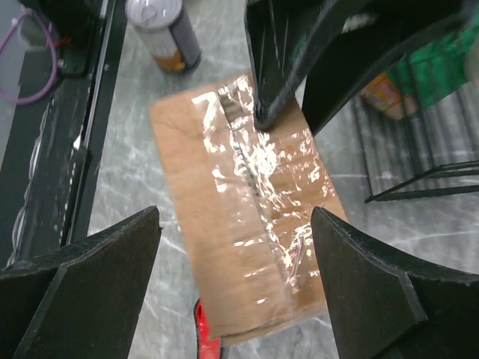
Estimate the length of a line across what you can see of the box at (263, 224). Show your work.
Real size ~ 16.7 cm
Edge pixels: (222, 82), (292, 324)
Size in pixels = sqrt((292 - 222)**2 + (324 - 82)**2) = 252 px
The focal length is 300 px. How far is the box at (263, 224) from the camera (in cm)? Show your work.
Depth = focal length * real size / size in pixels = 300 * 16.7 / 252 = 19.9 cm
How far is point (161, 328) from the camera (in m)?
0.380
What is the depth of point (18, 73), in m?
0.486
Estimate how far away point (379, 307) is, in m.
0.075
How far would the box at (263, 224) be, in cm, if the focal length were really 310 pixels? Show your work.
Depth = focal length * real size / size in pixels = 310 * 16.7 / 252 = 20.5 cm
